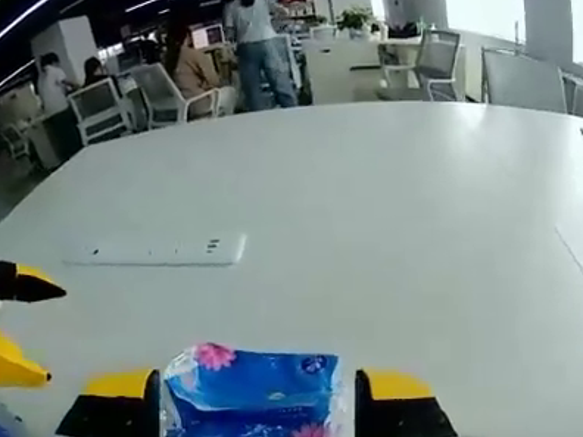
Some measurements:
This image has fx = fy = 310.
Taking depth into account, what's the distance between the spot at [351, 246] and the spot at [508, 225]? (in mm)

They're about 228 mm apart.

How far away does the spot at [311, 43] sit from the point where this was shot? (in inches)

Depth: 98.2 in.

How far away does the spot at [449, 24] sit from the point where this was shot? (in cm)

Somewhere near 303.4 cm.

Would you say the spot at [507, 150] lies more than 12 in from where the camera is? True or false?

true

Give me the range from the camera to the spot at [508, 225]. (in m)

The camera is 0.345 m from the spot at [508, 225].

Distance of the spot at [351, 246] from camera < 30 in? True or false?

true

